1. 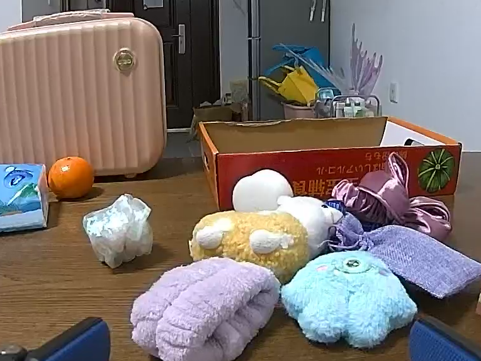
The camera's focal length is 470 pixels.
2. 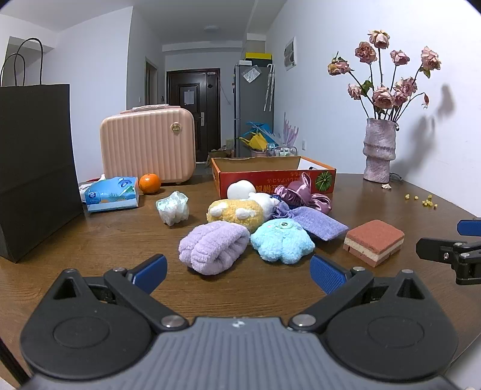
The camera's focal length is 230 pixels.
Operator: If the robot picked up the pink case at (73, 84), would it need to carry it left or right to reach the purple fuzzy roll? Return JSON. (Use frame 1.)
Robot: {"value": "right"}
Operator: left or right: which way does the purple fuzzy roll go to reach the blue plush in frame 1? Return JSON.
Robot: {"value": "right"}
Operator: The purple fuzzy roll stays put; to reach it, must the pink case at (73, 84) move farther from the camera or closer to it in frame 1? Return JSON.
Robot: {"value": "closer"}
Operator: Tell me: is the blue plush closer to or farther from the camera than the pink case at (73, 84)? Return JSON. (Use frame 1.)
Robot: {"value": "closer"}
